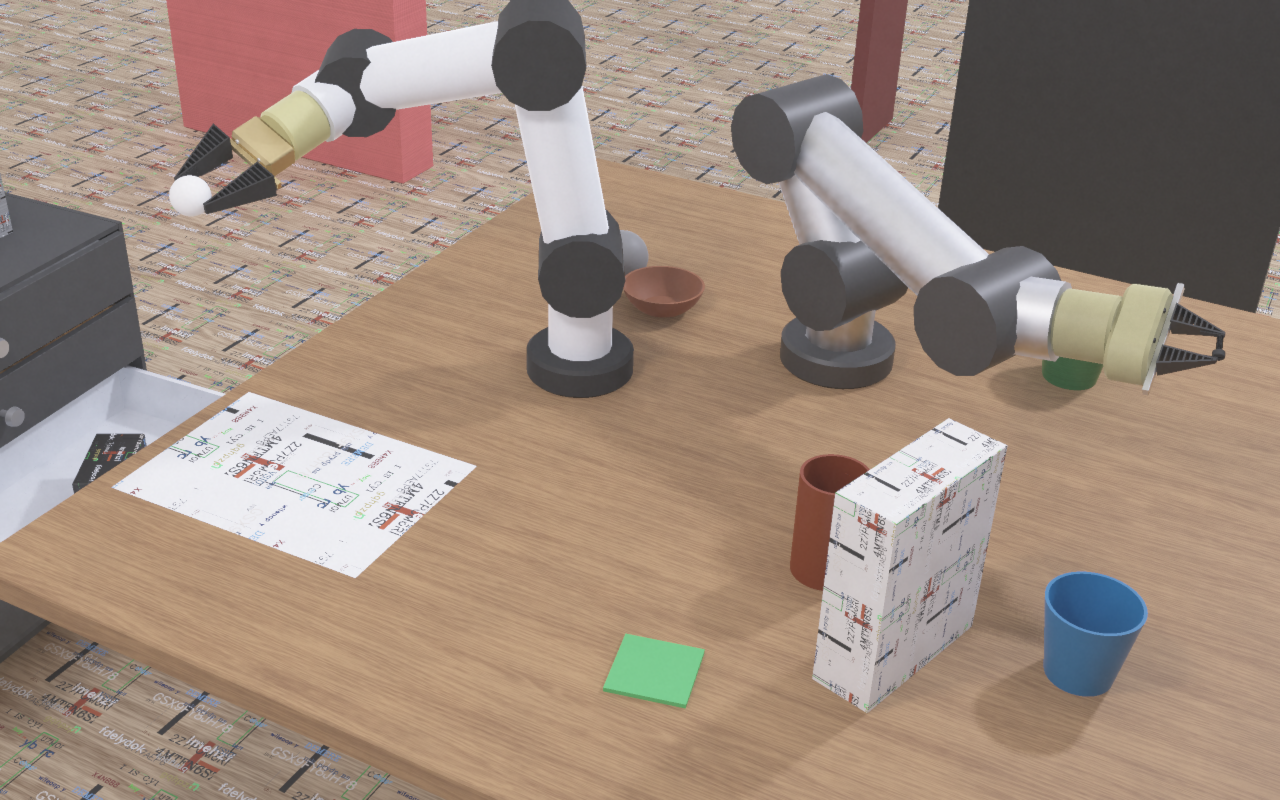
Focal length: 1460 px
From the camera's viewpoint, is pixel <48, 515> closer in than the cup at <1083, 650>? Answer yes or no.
No

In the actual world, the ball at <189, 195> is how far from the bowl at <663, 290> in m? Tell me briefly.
Around 0.60 m.

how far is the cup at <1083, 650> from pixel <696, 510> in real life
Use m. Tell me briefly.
About 0.41 m apart.

